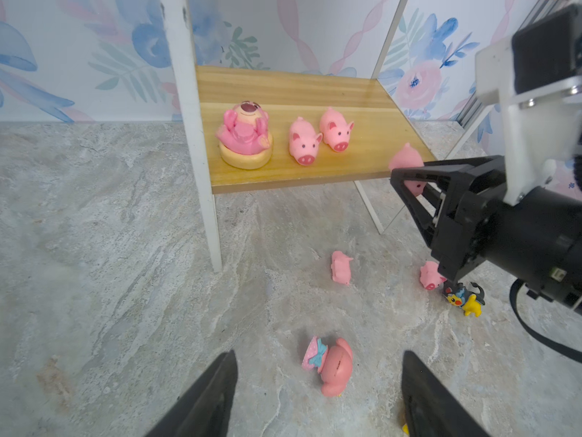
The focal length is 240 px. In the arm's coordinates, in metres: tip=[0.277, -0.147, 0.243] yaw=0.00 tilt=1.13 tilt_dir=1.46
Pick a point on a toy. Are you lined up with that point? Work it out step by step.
Toy: pixel (331, 358)
Spot straight below the gripper: (272, 400)
Offset right in the picture ≈ 0.061 m
Offset up in the picture ≈ 0.036 m
Picture right, in the arm's axes = (cos(yaw), sin(yaw)) = (cos(0.00), sin(0.00)) = (1.000, 0.000)
Picture up, in the arm's axes = (-sin(yaw), cos(yaw)) = (0.000, 1.000)
Move = offset right × picture right + offset up × picture up = 0.061 × (1.000, 0.000) + 0.036 × (0.000, 1.000) = (0.061, 0.036) m
Target = tip + move = (0.277, -0.147) + (0.061, 0.036) = (0.338, -0.111) m
Length of the move = √(0.061² + 0.036²) = 0.071 m
Lined up (within 0.02 m)? 0.071 ≥ 0.02, so no
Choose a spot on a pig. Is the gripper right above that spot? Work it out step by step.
Pig: pixel (305, 141)
Spot straight below the gripper: (272, 400)
Offset right in the picture ≈ -0.003 m
Offset up in the picture ≈ 0.191 m
Picture right, in the arm's axes = (cos(yaw), sin(yaw)) = (cos(0.00), sin(0.00)) = (1.000, 0.000)
Picture up, in the arm's axes = (-sin(yaw), cos(yaw)) = (0.000, 1.000)
Move = offset right × picture right + offset up × picture up = -0.003 × (1.000, 0.000) + 0.191 × (0.000, 1.000) = (-0.003, 0.191) m
Target = tip + move = (0.277, -0.147) + (-0.003, 0.191) = (0.274, 0.044) m
Length of the move = √((-0.003)² + 0.191²) = 0.191 m
Lined up (within 0.02 m)? 0.191 ≥ 0.02, so no
